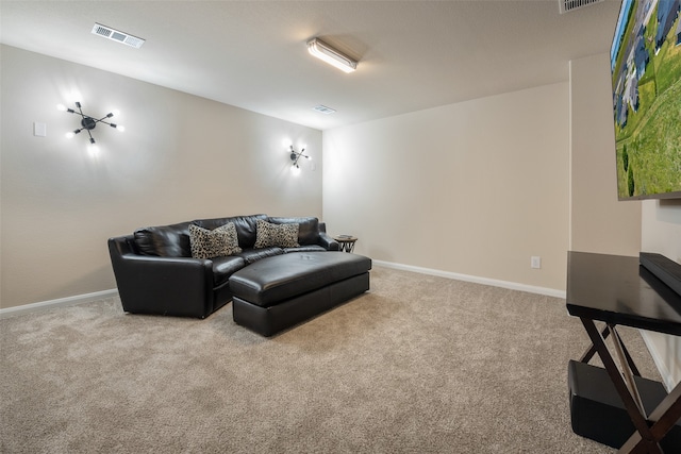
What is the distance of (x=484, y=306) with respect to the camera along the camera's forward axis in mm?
3025

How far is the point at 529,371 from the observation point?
1855 mm

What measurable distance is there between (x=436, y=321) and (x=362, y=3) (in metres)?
2.61

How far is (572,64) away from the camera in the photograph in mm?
2803

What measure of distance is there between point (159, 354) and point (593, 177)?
13.1 feet

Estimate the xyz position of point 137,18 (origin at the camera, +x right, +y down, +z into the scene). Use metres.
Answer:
(-1.55, -1.59, 2.21)

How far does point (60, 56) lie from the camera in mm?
2885

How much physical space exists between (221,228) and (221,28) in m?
2.14

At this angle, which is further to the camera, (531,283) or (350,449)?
(531,283)

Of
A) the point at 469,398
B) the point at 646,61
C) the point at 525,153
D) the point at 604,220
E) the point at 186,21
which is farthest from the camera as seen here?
the point at 525,153

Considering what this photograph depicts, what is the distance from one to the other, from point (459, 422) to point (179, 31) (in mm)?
3331

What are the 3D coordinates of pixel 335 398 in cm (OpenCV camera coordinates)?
(-3, 96, 162)

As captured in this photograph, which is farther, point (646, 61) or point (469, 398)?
point (469, 398)

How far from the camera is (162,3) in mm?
2053

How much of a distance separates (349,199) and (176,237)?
2.99 m

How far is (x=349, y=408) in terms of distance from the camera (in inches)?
60.7

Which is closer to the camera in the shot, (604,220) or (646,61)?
(646,61)

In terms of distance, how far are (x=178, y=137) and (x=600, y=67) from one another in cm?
465

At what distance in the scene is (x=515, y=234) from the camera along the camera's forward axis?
3.67 m

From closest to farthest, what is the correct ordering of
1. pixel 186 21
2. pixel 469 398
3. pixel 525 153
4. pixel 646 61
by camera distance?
1. pixel 646 61
2. pixel 469 398
3. pixel 186 21
4. pixel 525 153

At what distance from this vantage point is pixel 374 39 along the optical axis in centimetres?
247

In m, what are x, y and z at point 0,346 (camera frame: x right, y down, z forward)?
(-2.54, 0.89, 2.17)

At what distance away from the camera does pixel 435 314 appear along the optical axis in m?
2.83
